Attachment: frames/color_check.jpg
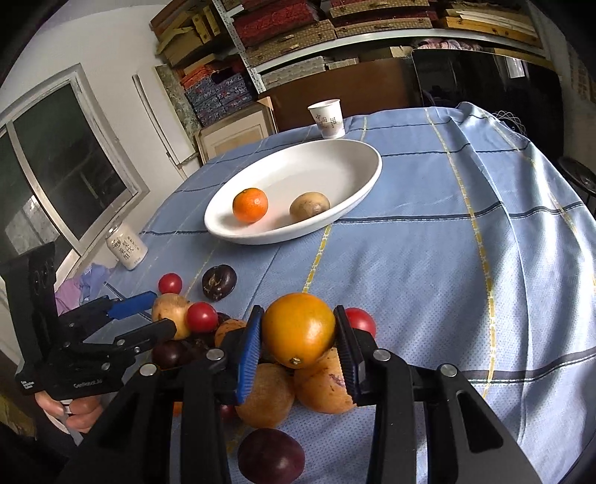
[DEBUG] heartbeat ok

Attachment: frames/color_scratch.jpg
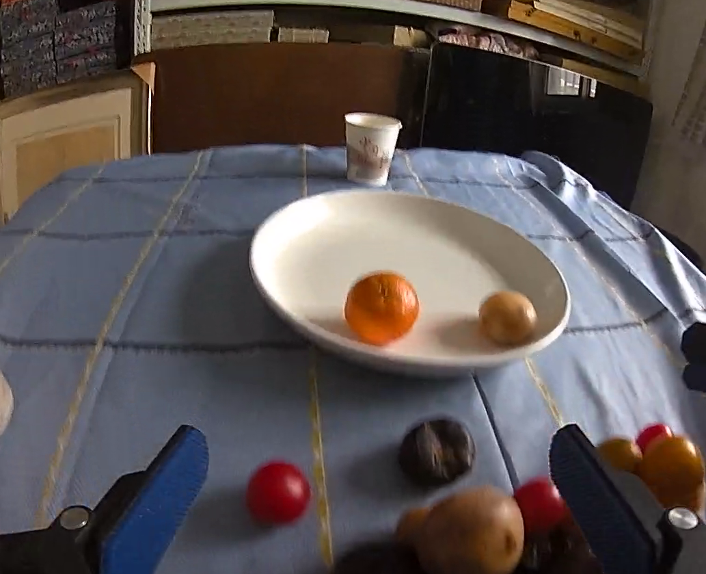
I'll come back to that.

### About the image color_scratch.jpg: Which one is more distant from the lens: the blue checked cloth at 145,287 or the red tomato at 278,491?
blue checked cloth

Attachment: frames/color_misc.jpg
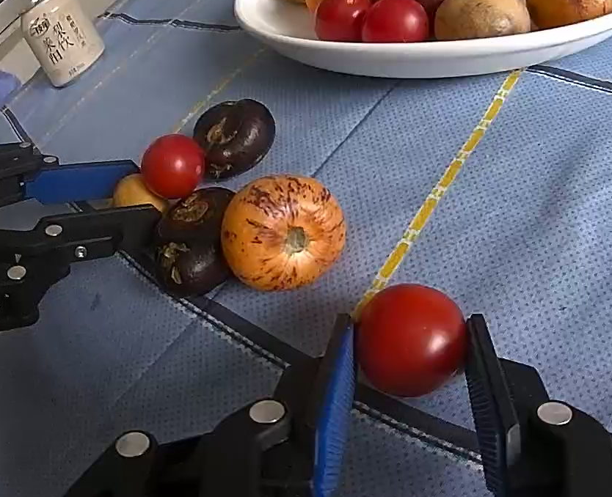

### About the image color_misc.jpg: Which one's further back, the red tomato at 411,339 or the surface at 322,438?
red tomato at 411,339

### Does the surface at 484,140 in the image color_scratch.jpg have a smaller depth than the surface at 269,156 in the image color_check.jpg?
No.

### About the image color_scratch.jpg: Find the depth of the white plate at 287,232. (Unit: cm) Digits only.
36.5

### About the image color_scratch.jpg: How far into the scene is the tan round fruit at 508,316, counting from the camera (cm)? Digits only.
27.7

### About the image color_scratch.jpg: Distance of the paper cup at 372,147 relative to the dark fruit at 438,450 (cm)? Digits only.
40.4

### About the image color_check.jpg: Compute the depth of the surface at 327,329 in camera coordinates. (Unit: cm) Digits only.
10.3

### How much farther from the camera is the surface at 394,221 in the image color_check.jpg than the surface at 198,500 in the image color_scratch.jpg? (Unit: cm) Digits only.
3.8

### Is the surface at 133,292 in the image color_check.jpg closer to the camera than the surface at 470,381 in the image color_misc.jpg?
No.

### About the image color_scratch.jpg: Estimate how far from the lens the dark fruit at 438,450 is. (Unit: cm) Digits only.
20.1

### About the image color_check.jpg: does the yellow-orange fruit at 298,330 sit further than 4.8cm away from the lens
Yes.

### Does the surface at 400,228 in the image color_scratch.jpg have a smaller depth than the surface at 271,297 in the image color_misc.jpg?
No.

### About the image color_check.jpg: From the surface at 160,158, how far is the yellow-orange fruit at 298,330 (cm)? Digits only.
165.7

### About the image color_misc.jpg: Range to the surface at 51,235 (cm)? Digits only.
15.3

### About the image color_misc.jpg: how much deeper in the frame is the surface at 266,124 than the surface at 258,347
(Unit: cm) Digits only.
4.1

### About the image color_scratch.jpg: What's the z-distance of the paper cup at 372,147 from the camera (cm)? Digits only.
51.0

